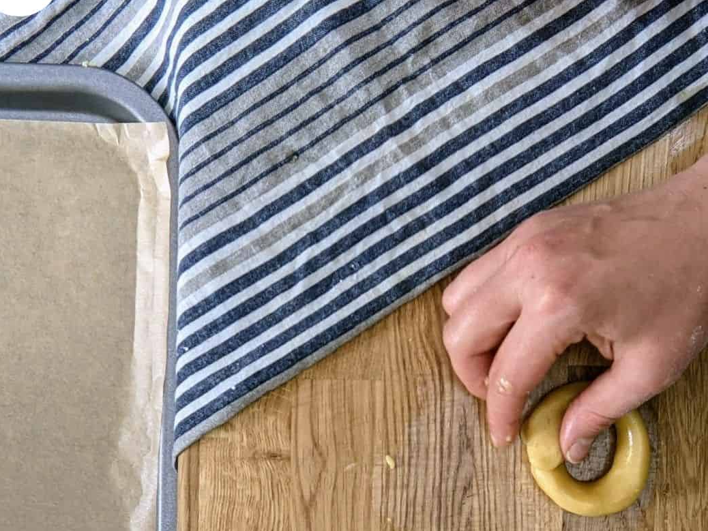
the yellow dough ring seen at (556, 471) width ... 0.06 m
sensor-to-yellow dough ring seen at (556, 471) distance ... 0.66 m
